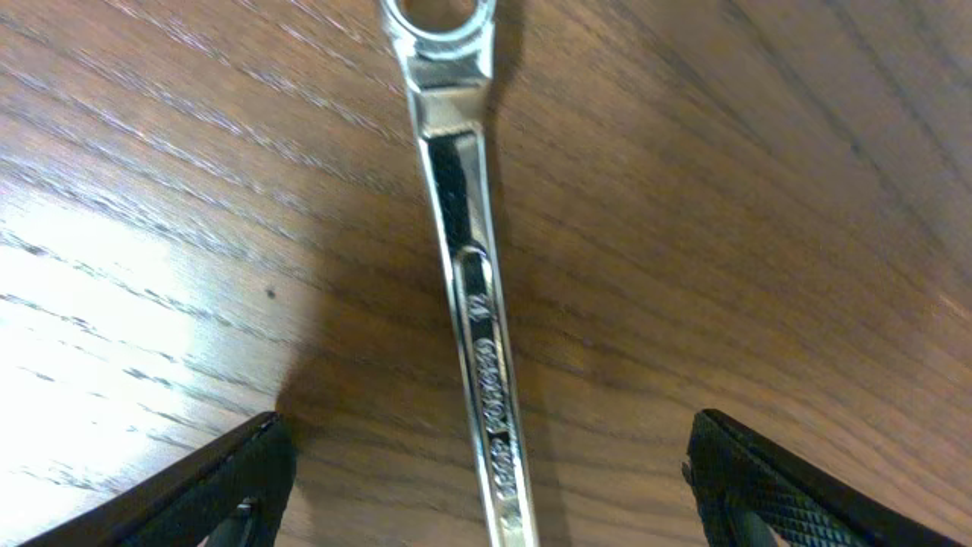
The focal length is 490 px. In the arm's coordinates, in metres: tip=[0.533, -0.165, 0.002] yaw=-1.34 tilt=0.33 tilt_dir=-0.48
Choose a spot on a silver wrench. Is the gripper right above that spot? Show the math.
Silver wrench: pixel (473, 289)
Spot straight below the gripper: (473, 434)
Offset right in the image: about -0.001 m
Offset up in the image: about 0.031 m
Image right, in the arm's axes = (cos(yaw), sin(yaw)) = (cos(-1.34), sin(-1.34)) = (0.229, -0.973)
Image up, in the arm's axes = (-sin(yaw), cos(yaw)) = (0.973, 0.229)
Move = offset right * image right + offset up * image up = -0.001 * (0.229, -0.973) + 0.031 * (0.973, 0.229) = (0.030, 0.008) m
Target = tip + move = (0.533, -0.165) + (0.030, 0.008) = (0.563, -0.157) m
Distance to move = sqrt(0.030^2 + 0.008^2) = 0.031 m
Lined up (within 0.02 m)? 0.031 >= 0.02, so no
